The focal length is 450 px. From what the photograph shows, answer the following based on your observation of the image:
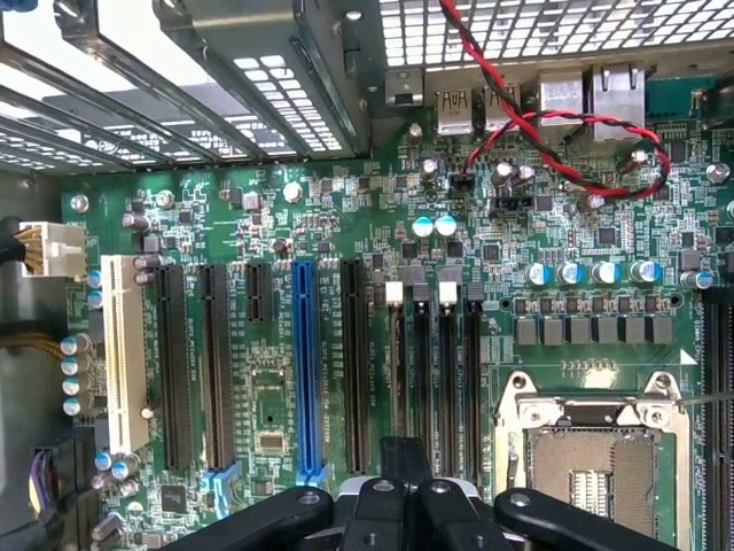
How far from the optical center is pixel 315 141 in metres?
0.167

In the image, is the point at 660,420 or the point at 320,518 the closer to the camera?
the point at 320,518

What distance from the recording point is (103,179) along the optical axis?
204mm

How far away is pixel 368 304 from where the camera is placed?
19.3 centimetres

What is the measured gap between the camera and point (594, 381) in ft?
0.603

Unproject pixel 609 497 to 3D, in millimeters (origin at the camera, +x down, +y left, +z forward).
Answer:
(89, -100, 183)

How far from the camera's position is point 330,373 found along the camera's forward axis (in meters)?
0.196

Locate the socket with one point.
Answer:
[598, 449]

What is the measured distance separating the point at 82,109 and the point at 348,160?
0.320 ft

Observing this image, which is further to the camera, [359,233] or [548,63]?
[359,233]

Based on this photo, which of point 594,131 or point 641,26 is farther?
point 594,131

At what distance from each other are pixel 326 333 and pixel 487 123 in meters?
0.107

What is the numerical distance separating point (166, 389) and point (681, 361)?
215mm

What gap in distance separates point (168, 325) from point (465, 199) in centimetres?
13.7

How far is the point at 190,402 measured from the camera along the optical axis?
20.2 cm

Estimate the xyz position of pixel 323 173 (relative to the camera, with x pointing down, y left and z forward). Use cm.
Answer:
(-4.6, 1.8, 19.4)

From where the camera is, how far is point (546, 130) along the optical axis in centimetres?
16.1

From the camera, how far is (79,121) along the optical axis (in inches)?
5.42
